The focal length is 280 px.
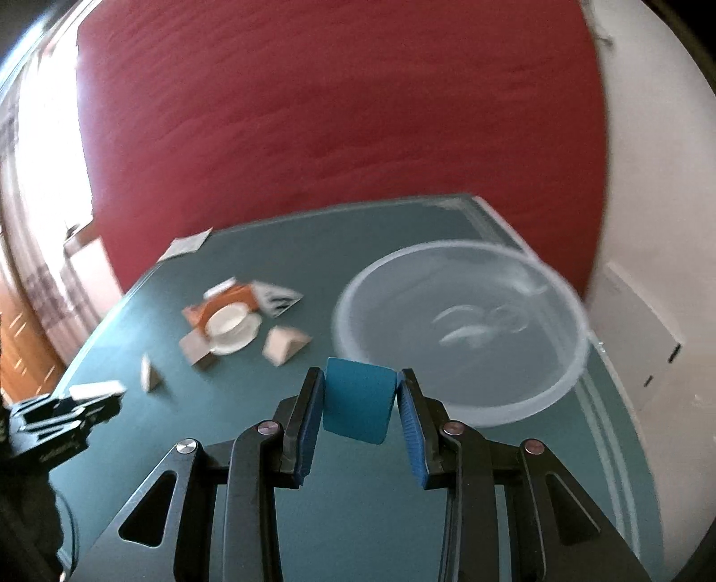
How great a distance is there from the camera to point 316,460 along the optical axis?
6.70 inches

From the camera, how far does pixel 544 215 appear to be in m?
0.596

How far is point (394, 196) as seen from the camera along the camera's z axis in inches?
24.25

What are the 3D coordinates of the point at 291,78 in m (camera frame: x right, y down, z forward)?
(-0.146, -0.507, 0.461)

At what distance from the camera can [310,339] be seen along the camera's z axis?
271 millimetres

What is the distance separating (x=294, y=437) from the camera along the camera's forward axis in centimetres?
7.1

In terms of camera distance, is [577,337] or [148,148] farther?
[148,148]

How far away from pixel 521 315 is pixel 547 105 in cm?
62.0

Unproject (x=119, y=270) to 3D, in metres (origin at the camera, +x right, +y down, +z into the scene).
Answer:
(-0.911, -0.124, 0.769)

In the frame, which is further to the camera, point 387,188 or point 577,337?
point 387,188

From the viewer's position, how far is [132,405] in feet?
0.733

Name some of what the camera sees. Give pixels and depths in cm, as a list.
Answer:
- blue block (359, 405): 11.0 cm
- striped wedge (277, 297): 30.2 cm
- basin (465, 331): 23.7 cm

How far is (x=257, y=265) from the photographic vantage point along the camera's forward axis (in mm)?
432

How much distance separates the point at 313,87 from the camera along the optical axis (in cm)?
47.5

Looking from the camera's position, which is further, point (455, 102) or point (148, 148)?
point (148, 148)

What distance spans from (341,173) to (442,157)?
23.9cm

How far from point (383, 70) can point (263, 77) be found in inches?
10.84

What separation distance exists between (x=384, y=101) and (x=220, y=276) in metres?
0.498
